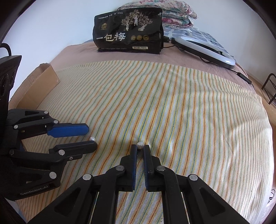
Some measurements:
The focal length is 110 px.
> Range to the black snack bag seen at [128, 34]? Measure in cm.
23.8 centimeters
> If you measured from the camera, would point [120, 33] or point [181, 154] be closer?
Point [181, 154]
> In this photo, does point [109, 95] lie less than 40 centimeters from the point the shot was taken from? Answer yes or no.
Yes
